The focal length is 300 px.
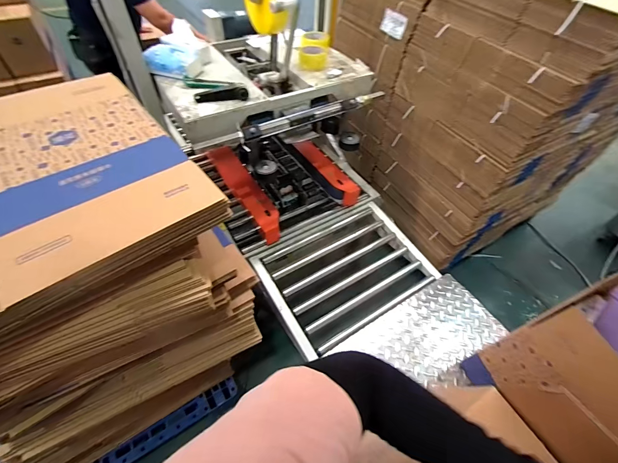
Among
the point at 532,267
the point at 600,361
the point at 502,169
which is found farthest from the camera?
the point at 532,267

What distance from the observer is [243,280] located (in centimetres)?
80.9

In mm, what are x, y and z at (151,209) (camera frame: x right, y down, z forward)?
(-312, -44, 590)

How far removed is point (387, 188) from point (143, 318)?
4.437ft

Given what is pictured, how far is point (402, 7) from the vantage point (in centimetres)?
116.4

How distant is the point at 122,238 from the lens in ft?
1.851

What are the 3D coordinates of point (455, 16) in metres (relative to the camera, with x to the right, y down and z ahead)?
(0.496, -0.729, 1.011)

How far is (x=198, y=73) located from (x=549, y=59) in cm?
106.1

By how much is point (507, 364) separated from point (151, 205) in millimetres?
901

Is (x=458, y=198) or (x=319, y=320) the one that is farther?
(x=458, y=198)

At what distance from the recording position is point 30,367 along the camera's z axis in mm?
511

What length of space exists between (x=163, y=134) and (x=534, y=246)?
227.9 cm

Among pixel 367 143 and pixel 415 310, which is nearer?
pixel 415 310

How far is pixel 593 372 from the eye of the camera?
0.558m

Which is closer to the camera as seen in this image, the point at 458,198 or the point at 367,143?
the point at 458,198

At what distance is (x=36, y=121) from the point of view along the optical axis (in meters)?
0.667

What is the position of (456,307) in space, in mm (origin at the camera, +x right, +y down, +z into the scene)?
(515, 264, 1038)

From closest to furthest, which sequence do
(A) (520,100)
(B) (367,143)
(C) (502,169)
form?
(A) (520,100)
(C) (502,169)
(B) (367,143)

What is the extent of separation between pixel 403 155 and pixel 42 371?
1.423 metres

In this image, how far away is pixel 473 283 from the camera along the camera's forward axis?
1.739 meters

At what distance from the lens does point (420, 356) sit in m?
0.929

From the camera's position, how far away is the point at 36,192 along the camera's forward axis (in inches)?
20.25

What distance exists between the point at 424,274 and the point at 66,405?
111.0cm
